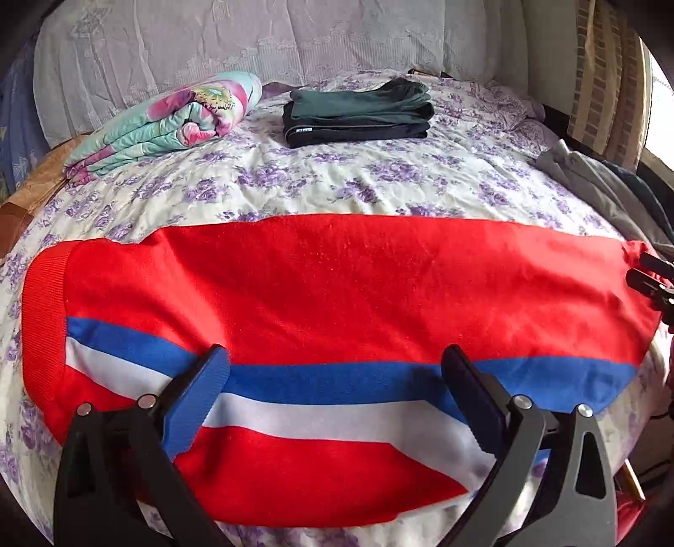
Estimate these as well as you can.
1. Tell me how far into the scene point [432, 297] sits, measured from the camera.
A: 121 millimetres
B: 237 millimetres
A
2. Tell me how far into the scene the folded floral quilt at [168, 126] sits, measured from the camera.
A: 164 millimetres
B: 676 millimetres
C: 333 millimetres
C
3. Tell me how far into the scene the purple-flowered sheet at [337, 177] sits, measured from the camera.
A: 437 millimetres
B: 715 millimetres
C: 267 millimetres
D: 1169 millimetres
C
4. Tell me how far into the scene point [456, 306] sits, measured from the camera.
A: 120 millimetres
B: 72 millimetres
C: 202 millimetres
A
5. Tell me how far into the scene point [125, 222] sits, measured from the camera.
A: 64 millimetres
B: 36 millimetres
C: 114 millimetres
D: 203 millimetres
D
